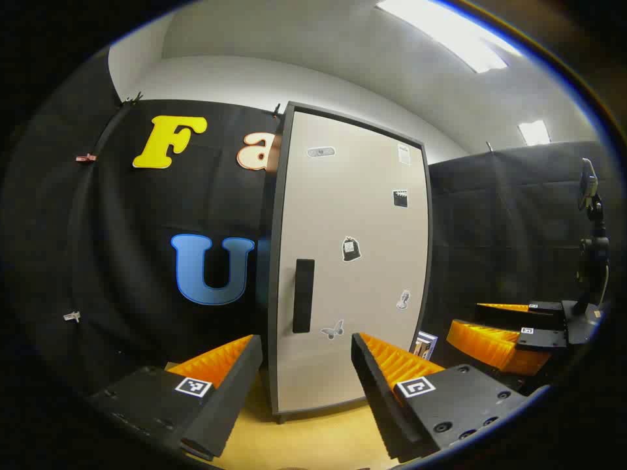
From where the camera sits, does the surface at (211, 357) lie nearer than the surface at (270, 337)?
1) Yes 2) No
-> 1
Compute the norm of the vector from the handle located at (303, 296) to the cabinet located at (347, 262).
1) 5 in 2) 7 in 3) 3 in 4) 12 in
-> 1
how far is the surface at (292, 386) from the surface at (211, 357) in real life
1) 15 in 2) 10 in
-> 1
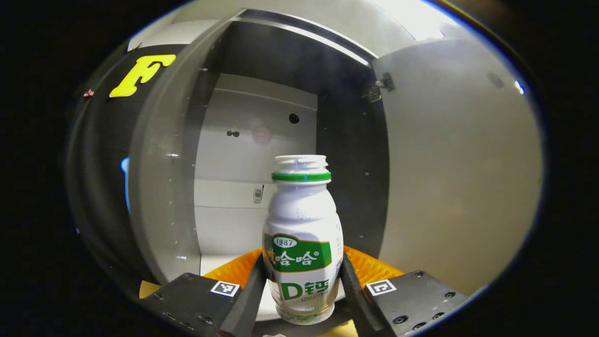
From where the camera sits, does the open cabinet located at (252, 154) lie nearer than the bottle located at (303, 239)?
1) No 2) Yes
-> 1
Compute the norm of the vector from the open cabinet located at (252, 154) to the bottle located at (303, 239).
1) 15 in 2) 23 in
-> 1
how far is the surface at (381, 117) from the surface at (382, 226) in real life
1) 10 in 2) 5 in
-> 1
